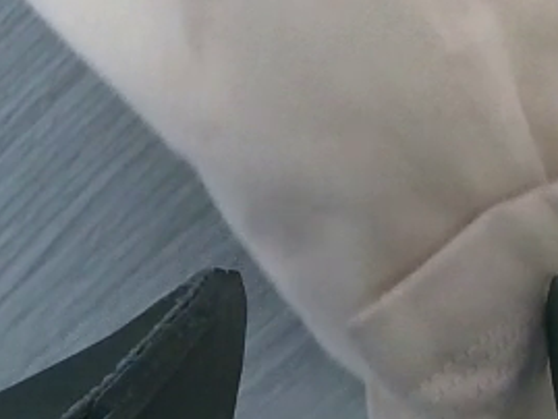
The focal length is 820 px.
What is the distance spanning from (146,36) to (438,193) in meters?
0.066

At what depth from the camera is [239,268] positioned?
0.592 ft

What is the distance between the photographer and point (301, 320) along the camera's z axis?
0.177 meters

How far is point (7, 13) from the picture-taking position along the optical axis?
192 mm

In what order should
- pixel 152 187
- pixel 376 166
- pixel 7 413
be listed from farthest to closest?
pixel 152 187 → pixel 376 166 → pixel 7 413

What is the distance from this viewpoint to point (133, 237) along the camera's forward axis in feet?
0.614

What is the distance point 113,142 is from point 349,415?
3.11 inches

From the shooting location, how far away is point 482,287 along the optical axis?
0.153 meters

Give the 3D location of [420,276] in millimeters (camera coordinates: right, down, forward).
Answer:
(27, 13, 155)

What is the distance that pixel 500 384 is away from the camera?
15.4 centimetres

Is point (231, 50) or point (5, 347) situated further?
point (5, 347)

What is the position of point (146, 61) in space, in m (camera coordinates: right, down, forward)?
(-0.026, -0.029, 0.167)

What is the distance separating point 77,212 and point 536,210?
10.2 centimetres

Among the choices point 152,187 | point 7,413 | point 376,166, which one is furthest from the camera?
point 152,187

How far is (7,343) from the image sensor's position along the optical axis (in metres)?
0.199

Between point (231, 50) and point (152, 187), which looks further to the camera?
point (152, 187)

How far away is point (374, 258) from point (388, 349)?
18 mm

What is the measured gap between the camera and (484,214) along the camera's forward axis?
0.151 metres

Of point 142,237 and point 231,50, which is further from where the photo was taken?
point 142,237

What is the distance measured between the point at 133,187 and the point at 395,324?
67mm

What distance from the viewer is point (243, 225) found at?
16.8 cm

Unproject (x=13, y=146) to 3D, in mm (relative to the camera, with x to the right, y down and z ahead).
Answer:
(-59, -14, 194)
